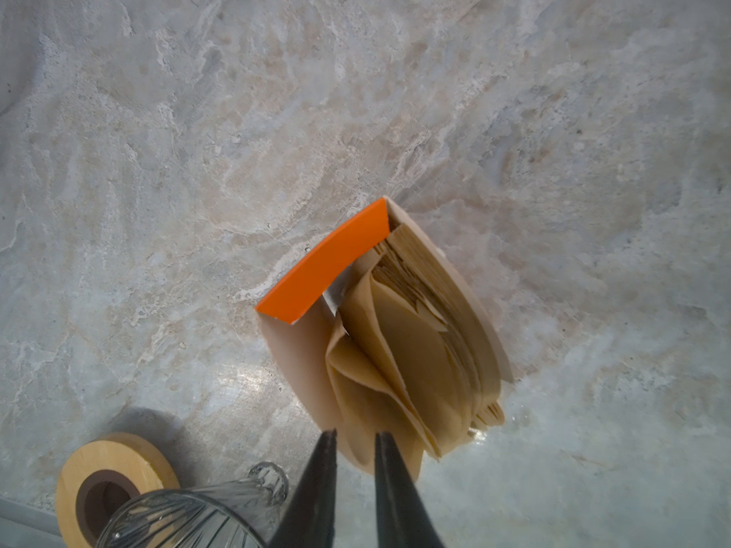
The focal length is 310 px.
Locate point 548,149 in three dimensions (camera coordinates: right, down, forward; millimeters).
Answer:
(112, -72, 192)

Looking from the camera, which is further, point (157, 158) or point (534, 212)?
point (157, 158)

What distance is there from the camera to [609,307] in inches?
7.46

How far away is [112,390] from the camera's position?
0.242m

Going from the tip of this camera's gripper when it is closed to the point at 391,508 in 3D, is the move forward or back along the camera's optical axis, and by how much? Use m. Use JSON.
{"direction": "back", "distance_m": 0.030}

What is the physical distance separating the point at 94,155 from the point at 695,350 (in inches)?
16.94

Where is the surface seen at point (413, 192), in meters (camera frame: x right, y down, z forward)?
(0.031, -0.050, 0.204)

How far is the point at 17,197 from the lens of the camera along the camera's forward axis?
0.250 m

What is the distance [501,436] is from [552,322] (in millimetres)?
75

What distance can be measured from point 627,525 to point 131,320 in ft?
1.193

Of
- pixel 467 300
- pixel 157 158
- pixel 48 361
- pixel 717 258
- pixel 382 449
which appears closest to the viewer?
pixel 382 449

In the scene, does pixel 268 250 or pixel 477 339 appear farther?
pixel 268 250

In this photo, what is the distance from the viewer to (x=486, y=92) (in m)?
0.196

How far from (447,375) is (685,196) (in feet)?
0.598

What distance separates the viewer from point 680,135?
0.182 metres

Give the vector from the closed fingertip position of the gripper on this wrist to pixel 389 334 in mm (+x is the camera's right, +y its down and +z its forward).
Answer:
(12, -31, 13)

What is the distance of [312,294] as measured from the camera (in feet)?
0.339

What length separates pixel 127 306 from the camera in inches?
9.36

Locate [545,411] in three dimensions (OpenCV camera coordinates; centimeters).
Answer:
(11.3, 8.1, 19.6)

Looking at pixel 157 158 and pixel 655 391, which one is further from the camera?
pixel 157 158

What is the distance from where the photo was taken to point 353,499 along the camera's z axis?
215 mm

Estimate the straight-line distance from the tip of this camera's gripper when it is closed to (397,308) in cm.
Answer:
4.3

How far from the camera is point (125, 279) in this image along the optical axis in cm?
23.7

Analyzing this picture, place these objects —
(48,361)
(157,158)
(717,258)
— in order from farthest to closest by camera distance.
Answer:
(48,361)
(157,158)
(717,258)

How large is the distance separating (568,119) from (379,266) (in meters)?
0.168

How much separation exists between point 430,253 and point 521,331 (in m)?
0.127

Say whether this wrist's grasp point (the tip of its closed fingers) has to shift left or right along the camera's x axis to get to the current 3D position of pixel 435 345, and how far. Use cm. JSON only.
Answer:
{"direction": "right", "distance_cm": 3.0}
